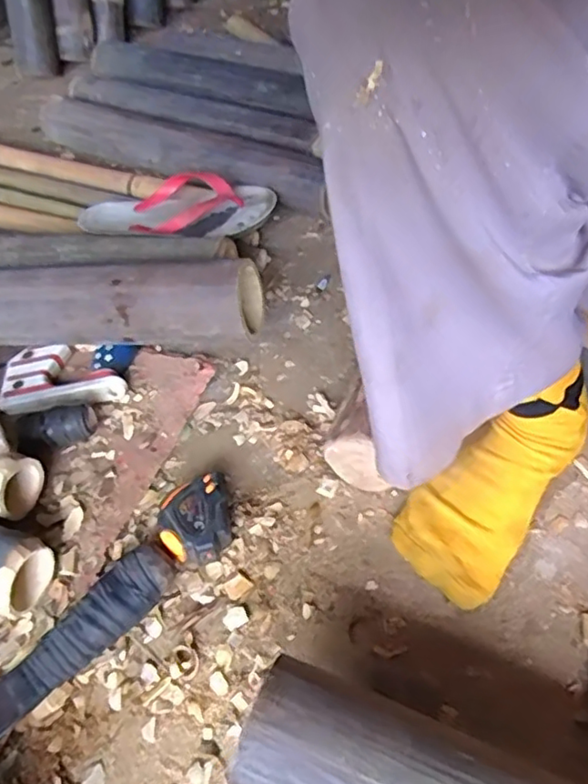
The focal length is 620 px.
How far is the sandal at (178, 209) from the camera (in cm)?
75.7
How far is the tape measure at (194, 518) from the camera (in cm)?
51.8
